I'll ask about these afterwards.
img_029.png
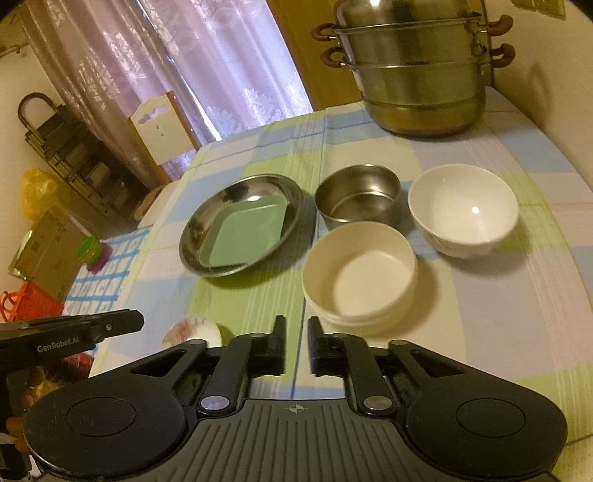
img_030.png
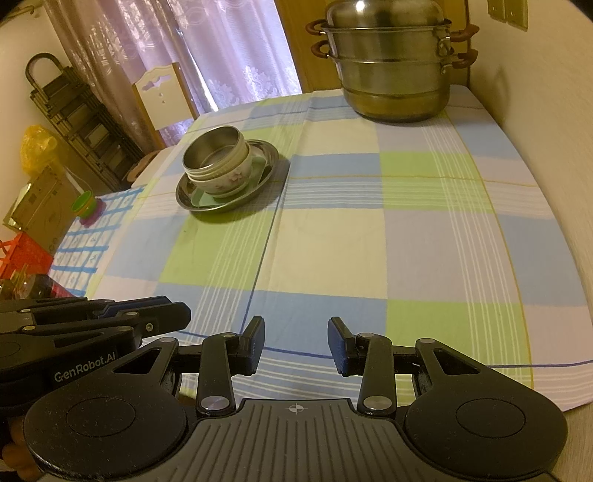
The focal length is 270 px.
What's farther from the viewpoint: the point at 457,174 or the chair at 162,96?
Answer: chair at 162,96
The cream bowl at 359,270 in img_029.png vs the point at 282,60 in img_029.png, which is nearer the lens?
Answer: cream bowl at 359,270 in img_029.png
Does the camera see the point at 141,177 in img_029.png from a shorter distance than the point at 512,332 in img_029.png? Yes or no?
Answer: no
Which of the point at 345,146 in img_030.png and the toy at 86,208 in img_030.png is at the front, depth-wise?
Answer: point at 345,146 in img_030.png
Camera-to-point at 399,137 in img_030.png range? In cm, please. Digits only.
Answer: 49.1
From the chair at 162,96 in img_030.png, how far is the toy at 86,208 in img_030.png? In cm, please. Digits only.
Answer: 79.5
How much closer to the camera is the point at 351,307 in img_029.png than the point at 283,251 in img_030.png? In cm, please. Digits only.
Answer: 9.6
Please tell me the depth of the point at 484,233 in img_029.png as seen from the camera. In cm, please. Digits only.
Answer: 26.0
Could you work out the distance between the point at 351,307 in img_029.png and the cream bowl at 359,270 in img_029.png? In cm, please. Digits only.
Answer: 4.9
